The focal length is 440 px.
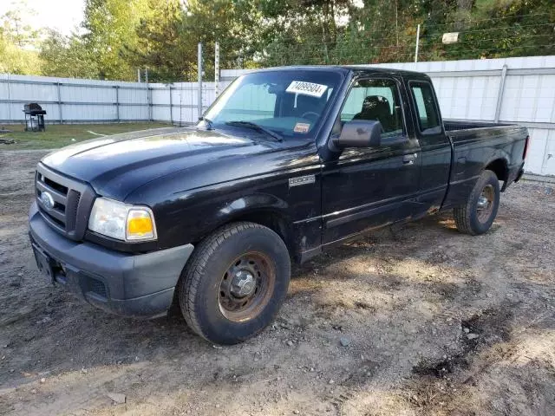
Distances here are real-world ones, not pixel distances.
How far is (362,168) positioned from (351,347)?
1498 mm

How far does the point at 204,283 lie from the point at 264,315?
681 millimetres

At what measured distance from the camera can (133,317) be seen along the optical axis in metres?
2.66

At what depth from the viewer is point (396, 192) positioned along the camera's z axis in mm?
4223

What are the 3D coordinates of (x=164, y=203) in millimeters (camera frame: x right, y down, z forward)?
(-658, -28, 2553)

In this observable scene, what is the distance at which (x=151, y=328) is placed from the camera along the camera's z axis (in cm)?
333

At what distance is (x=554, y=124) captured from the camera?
9594mm

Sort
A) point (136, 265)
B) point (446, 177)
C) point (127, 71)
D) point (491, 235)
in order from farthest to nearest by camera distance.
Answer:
point (127, 71) → point (491, 235) → point (446, 177) → point (136, 265)

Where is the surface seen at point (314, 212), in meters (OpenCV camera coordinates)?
(0.29, 0.04, 3.46)

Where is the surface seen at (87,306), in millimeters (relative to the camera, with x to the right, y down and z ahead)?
(-1564, 809, 3605)

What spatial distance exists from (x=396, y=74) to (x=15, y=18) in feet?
183

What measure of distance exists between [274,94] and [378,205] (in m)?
1.39

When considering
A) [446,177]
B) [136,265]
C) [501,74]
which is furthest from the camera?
[501,74]

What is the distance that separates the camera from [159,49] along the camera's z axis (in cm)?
3269

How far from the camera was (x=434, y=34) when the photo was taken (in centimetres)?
1520

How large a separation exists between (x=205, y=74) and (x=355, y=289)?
25.6 meters

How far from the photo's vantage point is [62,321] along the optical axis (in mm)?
3359

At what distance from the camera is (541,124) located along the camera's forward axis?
977 cm

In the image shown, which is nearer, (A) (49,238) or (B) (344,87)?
(A) (49,238)

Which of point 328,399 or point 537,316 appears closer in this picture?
point 328,399

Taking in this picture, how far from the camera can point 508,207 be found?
745 cm

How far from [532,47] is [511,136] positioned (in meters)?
10.3

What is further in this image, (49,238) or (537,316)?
(537,316)
